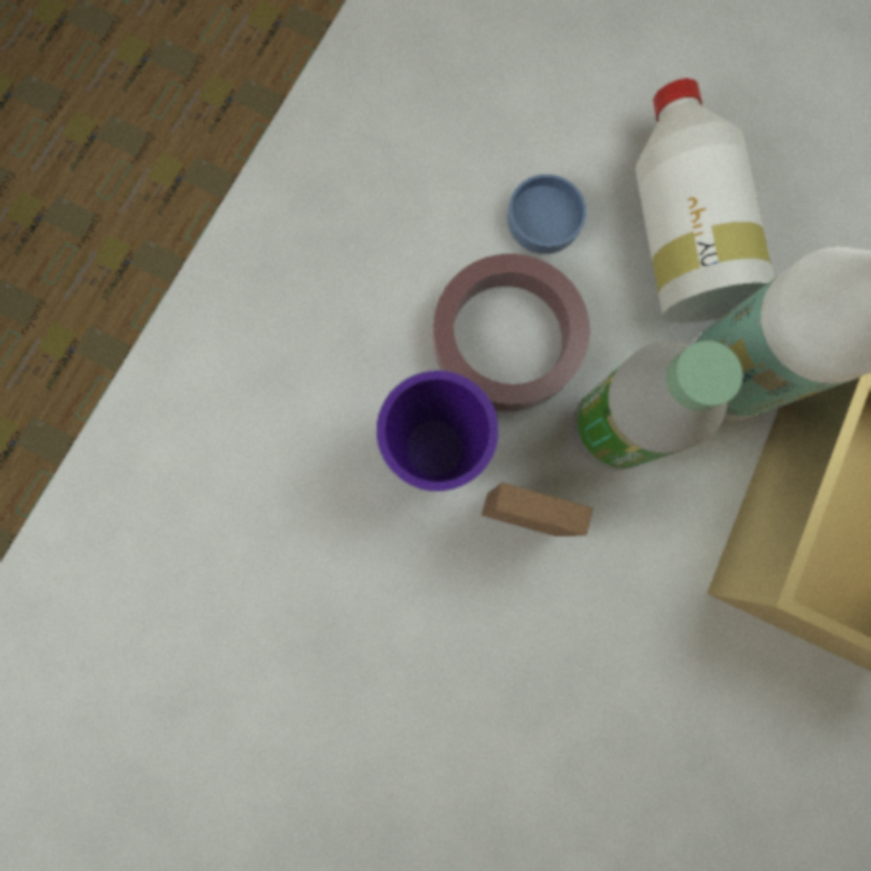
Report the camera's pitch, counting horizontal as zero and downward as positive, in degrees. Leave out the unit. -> 80
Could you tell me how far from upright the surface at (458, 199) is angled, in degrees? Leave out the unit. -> 90
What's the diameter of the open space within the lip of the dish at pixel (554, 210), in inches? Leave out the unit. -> 1.9
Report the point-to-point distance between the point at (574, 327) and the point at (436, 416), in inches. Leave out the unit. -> 4.2
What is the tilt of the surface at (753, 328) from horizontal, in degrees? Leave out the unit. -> 90
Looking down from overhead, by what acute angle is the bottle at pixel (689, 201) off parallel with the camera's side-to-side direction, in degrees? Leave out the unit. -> 83
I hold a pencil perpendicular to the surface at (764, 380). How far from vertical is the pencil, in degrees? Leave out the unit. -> 90
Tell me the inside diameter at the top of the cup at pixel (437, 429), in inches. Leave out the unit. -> 2.2
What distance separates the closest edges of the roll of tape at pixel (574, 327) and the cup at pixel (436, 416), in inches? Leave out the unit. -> 0.6
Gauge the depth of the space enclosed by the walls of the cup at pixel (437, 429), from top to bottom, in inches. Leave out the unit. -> 2.7
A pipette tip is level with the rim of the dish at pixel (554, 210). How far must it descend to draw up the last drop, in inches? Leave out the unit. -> 0.4
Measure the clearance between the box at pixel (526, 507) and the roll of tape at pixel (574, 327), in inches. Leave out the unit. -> 2.2
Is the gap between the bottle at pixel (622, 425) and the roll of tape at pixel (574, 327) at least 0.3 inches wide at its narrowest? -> Yes.
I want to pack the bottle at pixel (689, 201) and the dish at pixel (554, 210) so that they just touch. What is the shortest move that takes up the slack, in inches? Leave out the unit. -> 1.4
